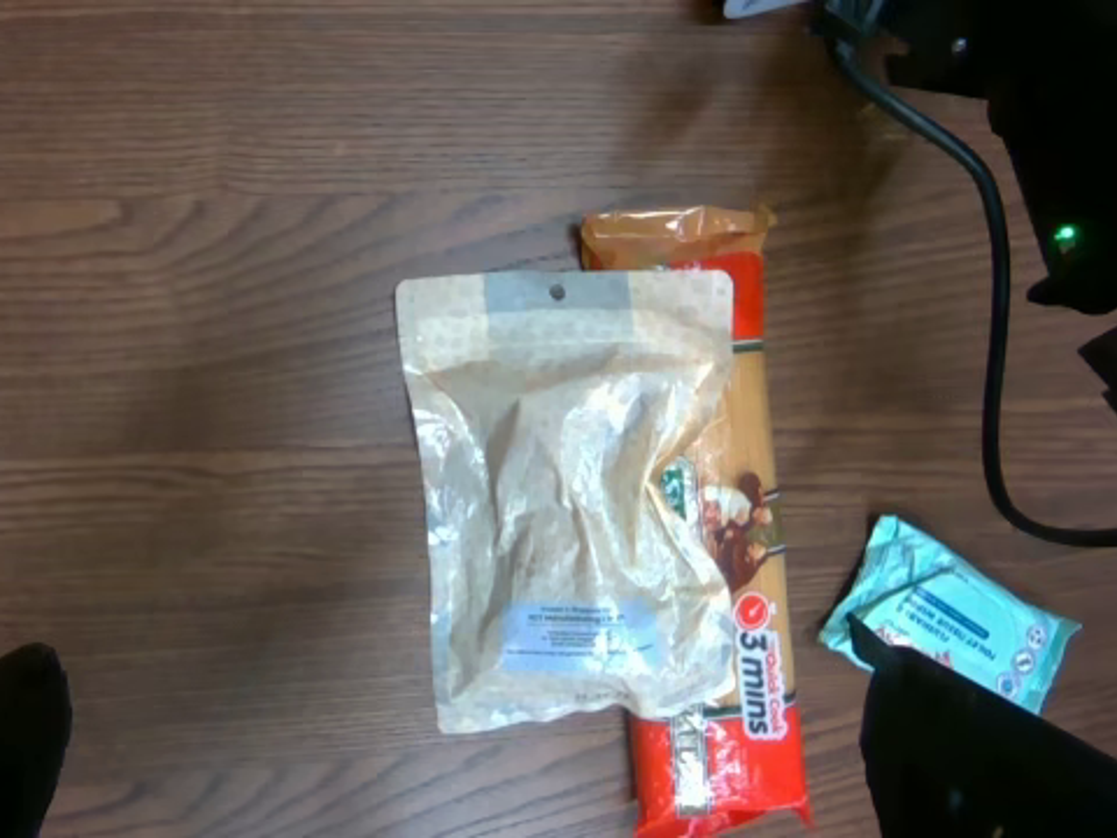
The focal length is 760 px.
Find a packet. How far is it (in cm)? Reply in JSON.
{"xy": [925, 601], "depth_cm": 39.7}
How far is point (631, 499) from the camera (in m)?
0.346
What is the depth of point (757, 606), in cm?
37.5
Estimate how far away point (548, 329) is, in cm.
35.8
